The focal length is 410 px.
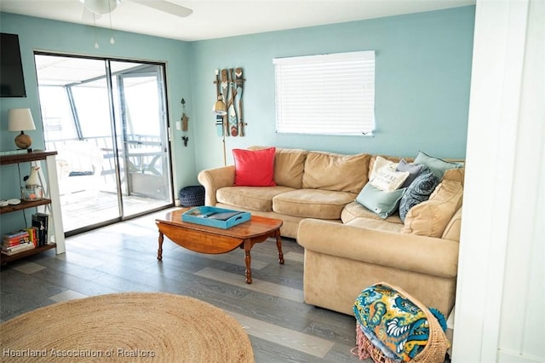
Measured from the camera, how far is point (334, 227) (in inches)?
103

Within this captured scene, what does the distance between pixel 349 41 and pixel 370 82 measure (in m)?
0.53

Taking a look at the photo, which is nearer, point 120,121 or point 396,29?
point 396,29

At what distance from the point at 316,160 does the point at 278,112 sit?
98 cm

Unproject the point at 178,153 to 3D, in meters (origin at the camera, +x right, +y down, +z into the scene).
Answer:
(-1.36, -0.40, 5.90)

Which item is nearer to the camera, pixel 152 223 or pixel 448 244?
pixel 448 244

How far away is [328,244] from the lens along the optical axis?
8.58 ft

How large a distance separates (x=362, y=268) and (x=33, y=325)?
7.22 ft

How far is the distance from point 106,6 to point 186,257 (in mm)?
2253

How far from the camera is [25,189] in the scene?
390cm

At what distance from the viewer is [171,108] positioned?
18.8 ft

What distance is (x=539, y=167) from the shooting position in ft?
6.15

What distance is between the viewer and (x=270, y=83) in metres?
5.30

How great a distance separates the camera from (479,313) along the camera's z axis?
2.08m

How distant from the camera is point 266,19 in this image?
175 inches

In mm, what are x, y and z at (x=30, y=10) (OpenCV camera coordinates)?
(-2267, -1598, 3807)

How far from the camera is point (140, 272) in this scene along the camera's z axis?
11.7 feet

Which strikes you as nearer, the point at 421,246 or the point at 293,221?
the point at 421,246

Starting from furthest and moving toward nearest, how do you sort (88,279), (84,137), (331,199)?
(84,137), (331,199), (88,279)

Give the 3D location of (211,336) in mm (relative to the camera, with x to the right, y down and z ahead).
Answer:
(-382, 969, 2551)

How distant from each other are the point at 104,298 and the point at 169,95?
3356mm

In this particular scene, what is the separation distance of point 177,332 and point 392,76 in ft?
11.2

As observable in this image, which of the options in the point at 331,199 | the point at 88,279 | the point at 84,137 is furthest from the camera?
the point at 84,137
